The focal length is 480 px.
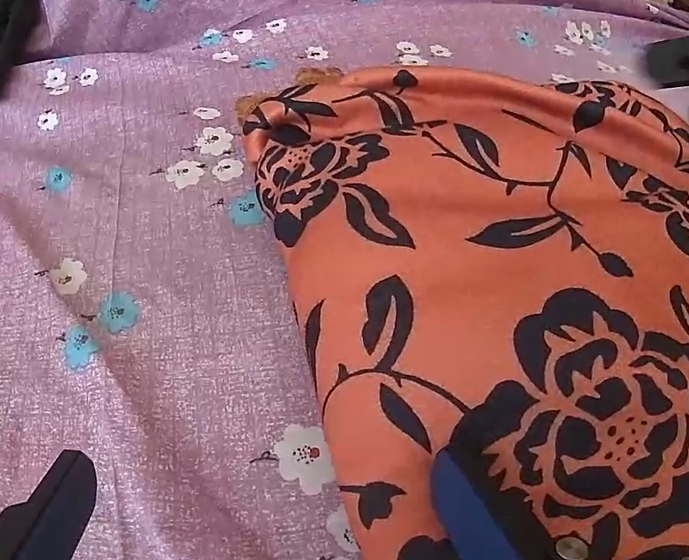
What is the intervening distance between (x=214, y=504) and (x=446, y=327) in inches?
3.69

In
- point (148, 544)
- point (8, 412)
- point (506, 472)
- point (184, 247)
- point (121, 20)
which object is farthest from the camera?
point (121, 20)

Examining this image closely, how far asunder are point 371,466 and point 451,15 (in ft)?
1.394

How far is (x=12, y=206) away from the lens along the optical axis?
0.806ft

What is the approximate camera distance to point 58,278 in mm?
206

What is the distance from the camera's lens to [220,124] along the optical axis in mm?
291

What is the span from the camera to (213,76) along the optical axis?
1.095 ft

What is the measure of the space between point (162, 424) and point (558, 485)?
13.3cm

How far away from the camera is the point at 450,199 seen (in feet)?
0.528

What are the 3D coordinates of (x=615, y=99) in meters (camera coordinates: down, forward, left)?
(-0.094, 0.206, -0.143)

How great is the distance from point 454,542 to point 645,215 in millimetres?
143

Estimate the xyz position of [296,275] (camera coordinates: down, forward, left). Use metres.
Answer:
(-0.001, 0.165, 0.017)

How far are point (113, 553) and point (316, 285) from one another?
113 millimetres

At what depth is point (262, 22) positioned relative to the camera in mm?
389

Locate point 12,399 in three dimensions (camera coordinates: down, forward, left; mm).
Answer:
(49, 161, 139)

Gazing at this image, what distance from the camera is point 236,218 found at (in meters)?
0.234

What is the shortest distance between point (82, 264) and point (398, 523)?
192 millimetres

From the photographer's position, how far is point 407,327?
0.431 ft

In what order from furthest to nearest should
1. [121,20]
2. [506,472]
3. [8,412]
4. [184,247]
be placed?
[121,20] → [184,247] → [8,412] → [506,472]

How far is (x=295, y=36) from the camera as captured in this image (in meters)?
0.367

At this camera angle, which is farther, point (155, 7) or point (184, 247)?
point (155, 7)

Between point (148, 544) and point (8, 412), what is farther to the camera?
point (8, 412)

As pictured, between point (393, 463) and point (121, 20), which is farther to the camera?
point (121, 20)
